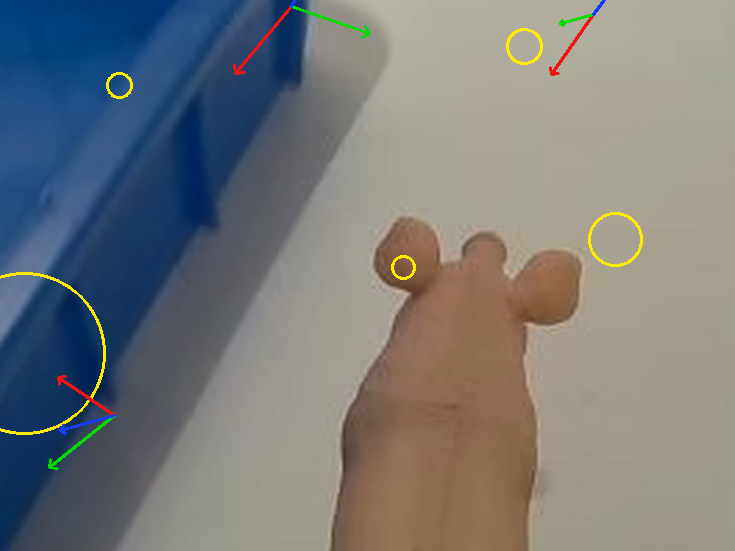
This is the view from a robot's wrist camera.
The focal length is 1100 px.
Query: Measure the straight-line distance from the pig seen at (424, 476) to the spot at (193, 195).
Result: 108 millimetres.
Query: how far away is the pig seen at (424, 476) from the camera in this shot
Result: 150 millimetres.
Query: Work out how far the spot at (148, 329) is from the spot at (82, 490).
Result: 38 millimetres.
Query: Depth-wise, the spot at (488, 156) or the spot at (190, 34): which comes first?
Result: The spot at (190, 34).
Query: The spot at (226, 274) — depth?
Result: 246 millimetres.
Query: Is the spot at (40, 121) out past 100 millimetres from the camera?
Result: Yes.
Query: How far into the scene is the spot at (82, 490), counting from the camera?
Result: 216 millimetres.
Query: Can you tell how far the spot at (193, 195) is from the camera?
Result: 238 millimetres.
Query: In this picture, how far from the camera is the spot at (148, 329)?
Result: 237 millimetres.
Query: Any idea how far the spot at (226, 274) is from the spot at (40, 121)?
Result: 59 millimetres.
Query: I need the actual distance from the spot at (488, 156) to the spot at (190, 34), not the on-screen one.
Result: 103 millimetres.
